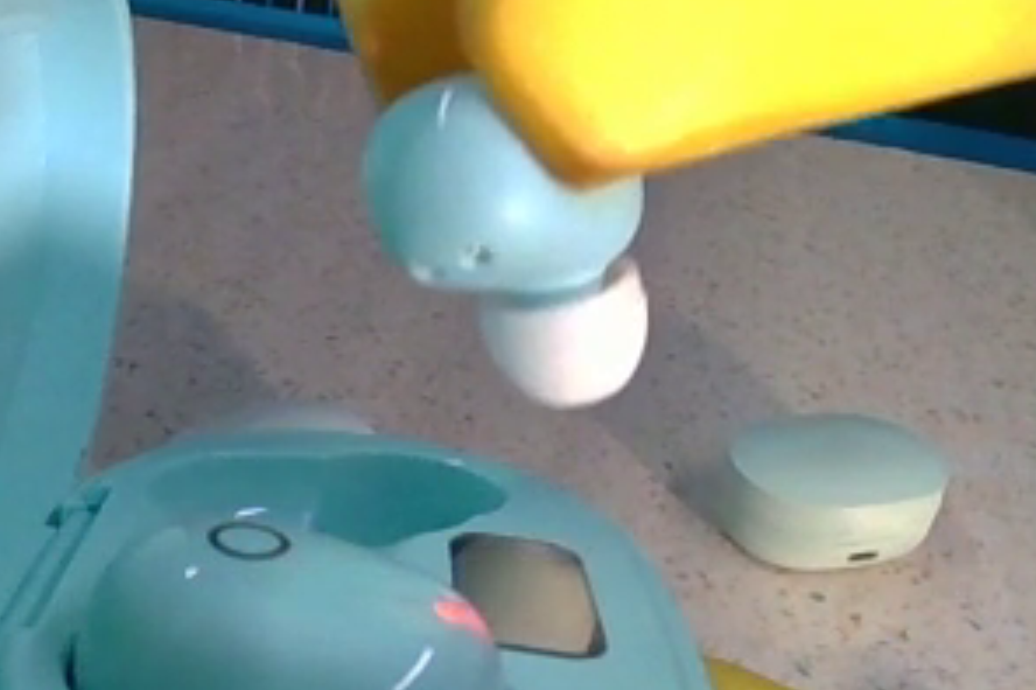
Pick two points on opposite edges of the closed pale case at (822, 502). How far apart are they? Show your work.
Actual size: about 4.2 cm
Edges: (822, 415), (822, 569)
Apparent size = 569 - 415 = 154 px
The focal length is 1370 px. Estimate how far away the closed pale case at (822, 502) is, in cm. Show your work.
Distance = focal length * actual size / apparent size = 1370 * 4.2 / 154 = 37.4 cm
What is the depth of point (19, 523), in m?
0.079
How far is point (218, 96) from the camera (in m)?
0.622
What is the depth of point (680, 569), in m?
0.350
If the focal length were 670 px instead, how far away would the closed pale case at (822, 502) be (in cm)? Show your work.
Distance = focal length * actual size / apparent size = 670 * 4.2 / 154 = 18.3 cm
